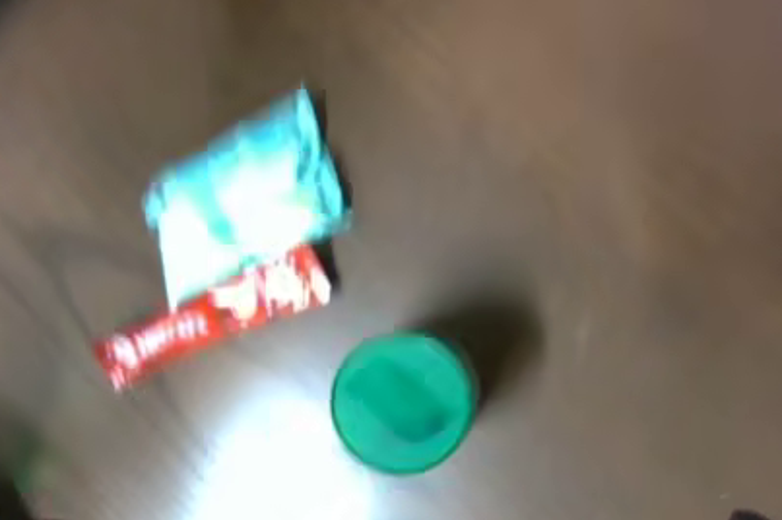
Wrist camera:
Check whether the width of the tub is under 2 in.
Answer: no
